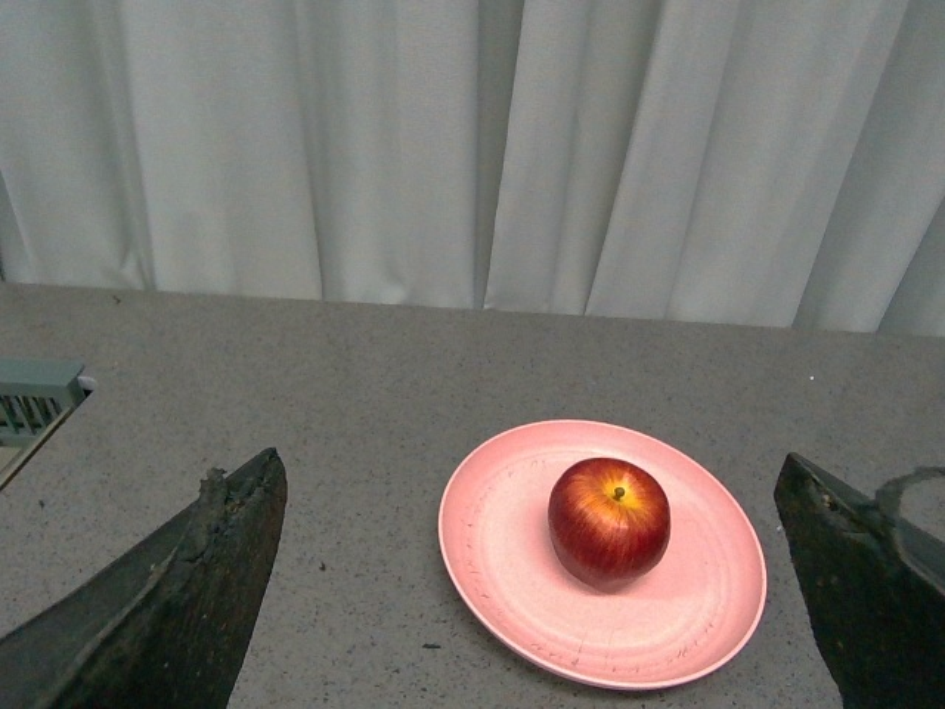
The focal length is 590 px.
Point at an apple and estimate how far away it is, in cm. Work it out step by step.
Location: (609, 520)
Edges: (609, 458), (609, 591)
Apparent span = 591 - 458 = 133 px
True span ≈ 8.5 cm
Depth = focal length × true span / apparent span = 590 × 8.5 / 133 = 37.7 cm
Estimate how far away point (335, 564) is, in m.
0.41
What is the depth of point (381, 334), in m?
0.67
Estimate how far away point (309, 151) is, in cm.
64.0
